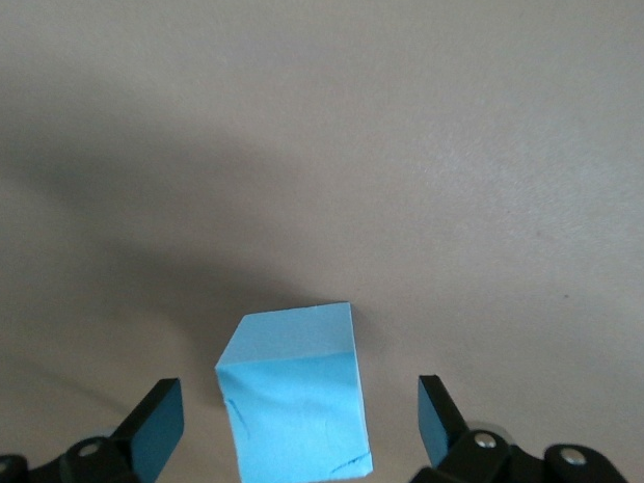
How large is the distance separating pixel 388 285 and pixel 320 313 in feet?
0.132

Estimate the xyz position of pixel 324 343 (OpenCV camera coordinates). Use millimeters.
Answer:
(1, 41, 164)

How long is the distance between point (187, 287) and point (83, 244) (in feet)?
0.195

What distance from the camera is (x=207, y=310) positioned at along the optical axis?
218 millimetres

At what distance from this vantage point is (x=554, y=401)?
0.223m

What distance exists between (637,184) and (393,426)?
183mm

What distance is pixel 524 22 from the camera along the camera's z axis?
0.189 metres

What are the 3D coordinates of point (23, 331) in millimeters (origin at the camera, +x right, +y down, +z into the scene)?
(-166, 50, 223)

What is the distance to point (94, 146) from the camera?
0.205 metres

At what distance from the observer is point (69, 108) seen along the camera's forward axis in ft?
0.663

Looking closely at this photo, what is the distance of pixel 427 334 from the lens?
21.8cm

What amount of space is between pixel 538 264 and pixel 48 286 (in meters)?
0.264

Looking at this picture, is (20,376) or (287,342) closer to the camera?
(287,342)

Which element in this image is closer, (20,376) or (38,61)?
(38,61)

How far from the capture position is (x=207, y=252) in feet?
0.699

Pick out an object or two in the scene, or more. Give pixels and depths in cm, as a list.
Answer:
- blue block [295, 396]: 15.4 cm

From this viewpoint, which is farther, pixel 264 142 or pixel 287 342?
pixel 264 142

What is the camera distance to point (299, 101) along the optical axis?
0.198 meters
